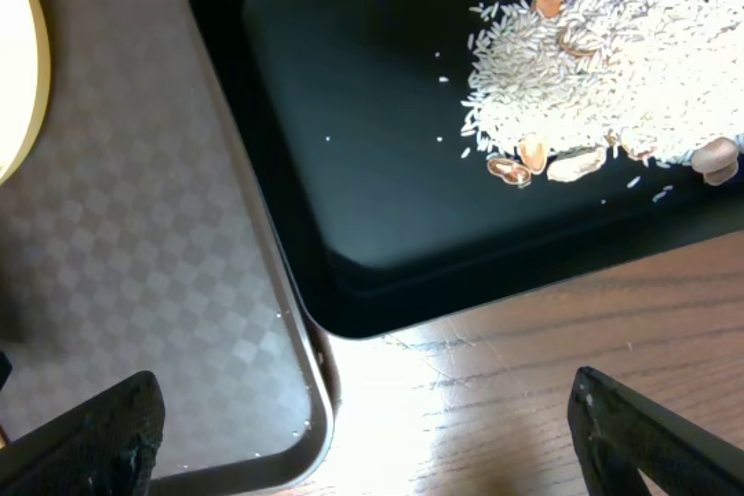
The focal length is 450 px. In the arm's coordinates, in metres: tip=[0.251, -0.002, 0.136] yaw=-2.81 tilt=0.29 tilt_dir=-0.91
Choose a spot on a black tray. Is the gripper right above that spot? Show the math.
Black tray: pixel (414, 240)
Where the gripper would land: (384, 269)
Gap right in the picture ≈ 0.015 m
Gap up in the picture ≈ 0.016 m
Picture right, in the arm's axes = (cos(yaw), sin(yaw)) = (cos(-2.81), sin(-2.81)) = (-0.946, -0.326)
Picture up, in the arm's axes = (-sin(yaw), cos(yaw)) = (0.326, -0.946)
Move = gap right · picture right + gap up · picture up = 0.015 · (-0.946, -0.326) + 0.016 · (0.326, -0.946) = (-0.009, -0.020) m
New position = tip + move = (0.251, -0.002) + (-0.009, -0.020) = (0.242, -0.022) m
Length of the move = √((-0.009)² + (-0.020)²) = 0.022 m
Lined up (within 0.02 m)? 0.022 ≥ 0.02, so no
